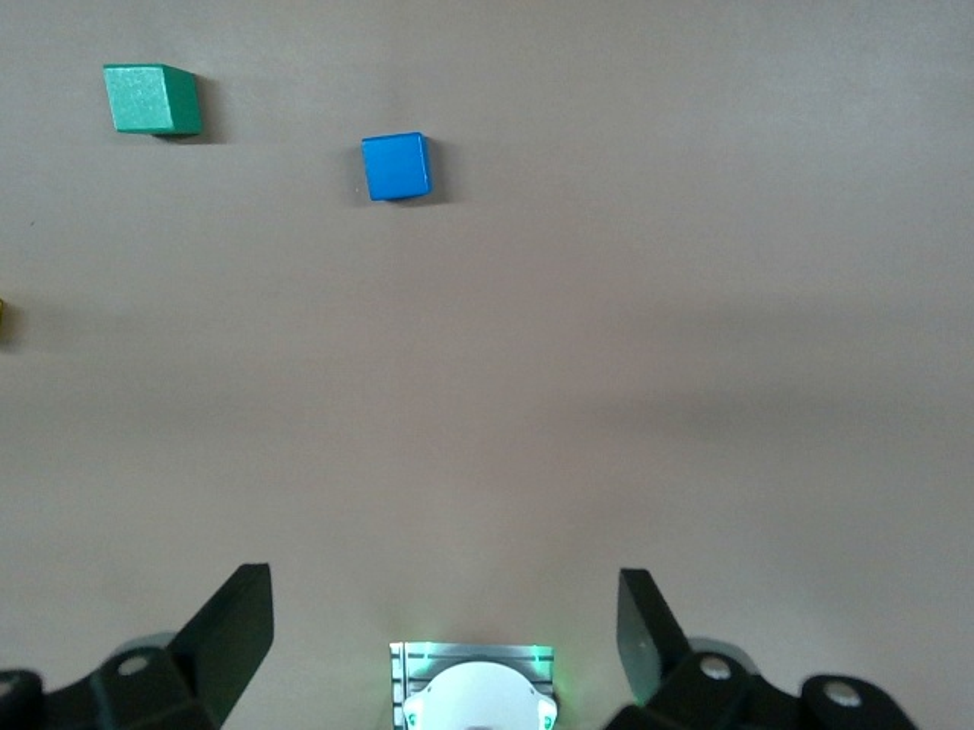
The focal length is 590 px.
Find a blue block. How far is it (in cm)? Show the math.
Location: (397, 160)
Edge pixels: (393, 136), (401, 198)
Size in pixels = √((401 − 393)² + (198 − 136)²) = 63 px
Actual size ≈ 4.5 cm
Distance from the camera = focal length × actual size ÷ size in pixels = 590 × 4.5 ÷ 63 = 42.1 cm
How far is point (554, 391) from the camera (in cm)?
59.4
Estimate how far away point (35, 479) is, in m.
0.624
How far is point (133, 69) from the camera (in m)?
0.459
